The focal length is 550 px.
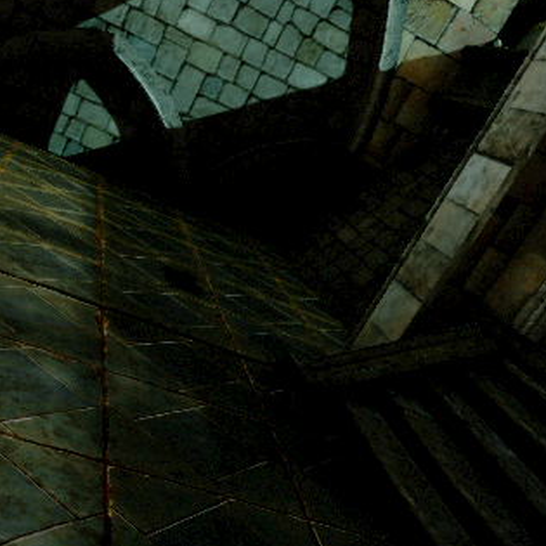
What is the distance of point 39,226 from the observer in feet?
18.6

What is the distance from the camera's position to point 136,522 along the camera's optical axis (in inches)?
117

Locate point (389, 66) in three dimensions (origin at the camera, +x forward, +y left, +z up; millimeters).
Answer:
(9615, -1870, 3500)

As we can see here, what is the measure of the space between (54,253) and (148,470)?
274 centimetres

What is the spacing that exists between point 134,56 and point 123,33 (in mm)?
401

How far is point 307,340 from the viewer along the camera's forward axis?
684 cm

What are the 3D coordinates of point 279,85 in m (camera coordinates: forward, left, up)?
(9.26, -0.07, 3.16)

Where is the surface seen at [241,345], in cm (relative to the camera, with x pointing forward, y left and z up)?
(571, 36, -72)

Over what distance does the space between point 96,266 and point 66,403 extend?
7.65ft

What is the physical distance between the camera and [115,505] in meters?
3.00

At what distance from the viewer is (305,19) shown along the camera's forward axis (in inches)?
352

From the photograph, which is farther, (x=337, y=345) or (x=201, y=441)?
(x=337, y=345)

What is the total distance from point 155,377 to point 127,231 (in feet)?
10.3

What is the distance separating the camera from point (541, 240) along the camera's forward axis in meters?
6.16

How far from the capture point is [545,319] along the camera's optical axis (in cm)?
575

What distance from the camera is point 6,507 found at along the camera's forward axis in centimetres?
258

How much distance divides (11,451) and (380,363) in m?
3.75

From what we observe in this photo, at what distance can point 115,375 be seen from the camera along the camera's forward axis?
405 cm

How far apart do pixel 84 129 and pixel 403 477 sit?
674 centimetres
